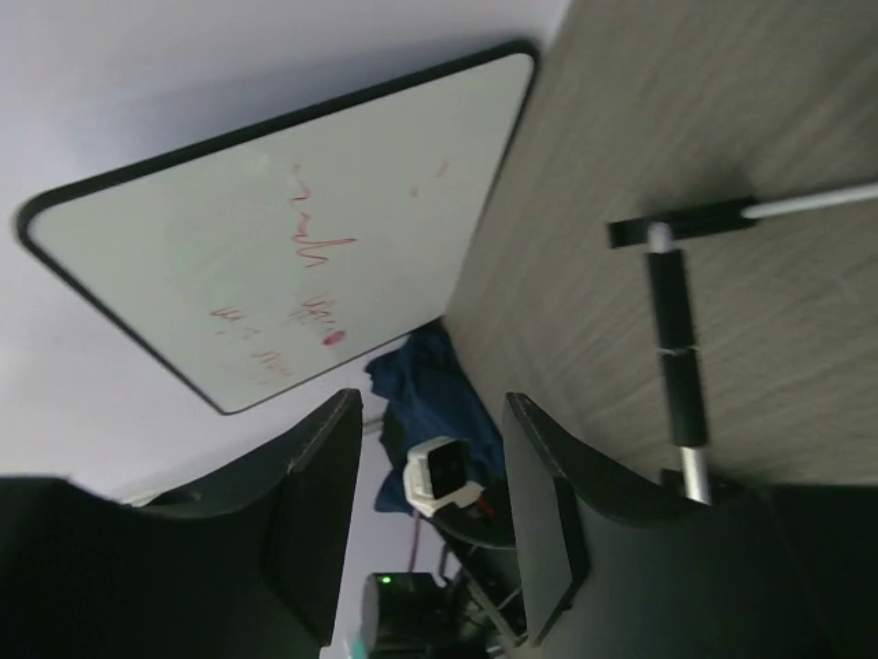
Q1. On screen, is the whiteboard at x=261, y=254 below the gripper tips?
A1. No.

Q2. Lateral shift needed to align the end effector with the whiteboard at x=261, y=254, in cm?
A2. Best guess: 11.9 cm left.

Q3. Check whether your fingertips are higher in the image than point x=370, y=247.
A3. No.

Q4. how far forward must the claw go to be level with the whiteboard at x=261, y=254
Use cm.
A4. Roughly 18.6 cm ahead of the tips.

